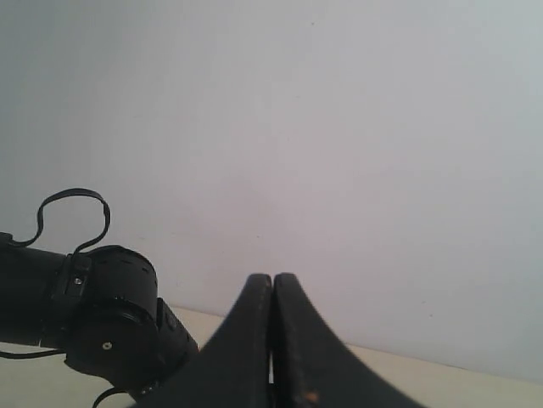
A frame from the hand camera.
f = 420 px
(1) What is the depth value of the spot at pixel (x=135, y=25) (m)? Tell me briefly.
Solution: Looks like 0.686 m.
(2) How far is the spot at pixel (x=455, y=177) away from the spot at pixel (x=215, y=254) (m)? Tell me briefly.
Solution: Best guess: 0.416 m.
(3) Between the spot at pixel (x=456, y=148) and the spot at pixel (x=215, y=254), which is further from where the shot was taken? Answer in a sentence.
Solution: The more distant is the spot at pixel (x=215, y=254).
